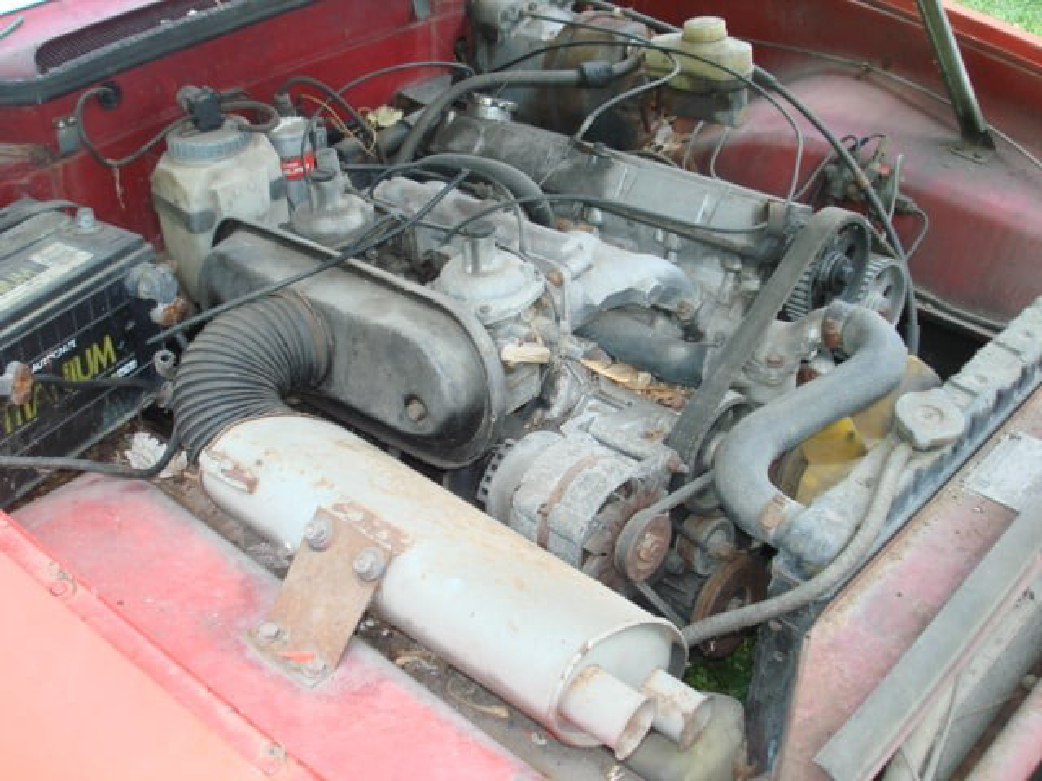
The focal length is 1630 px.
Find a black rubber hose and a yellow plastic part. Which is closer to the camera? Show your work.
Black rubber hose: pixel (512, 80), depth ≈ 163.9 cm
Yellow plastic part: pixel (855, 435), depth ≈ 135.2 cm
Depths: 135.2 < 163.9
Closer to the camera: yellow plastic part
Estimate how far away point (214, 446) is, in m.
1.190
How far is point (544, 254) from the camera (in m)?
1.389
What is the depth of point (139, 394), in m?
1.347
